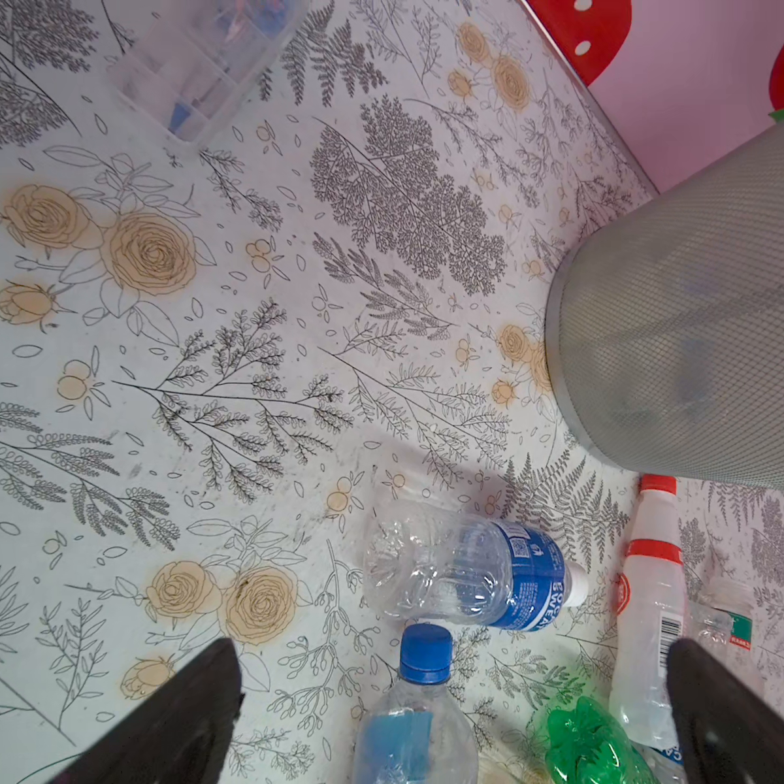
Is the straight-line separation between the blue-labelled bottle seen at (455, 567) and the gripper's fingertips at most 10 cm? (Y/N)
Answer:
N
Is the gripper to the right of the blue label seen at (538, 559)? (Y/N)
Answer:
N
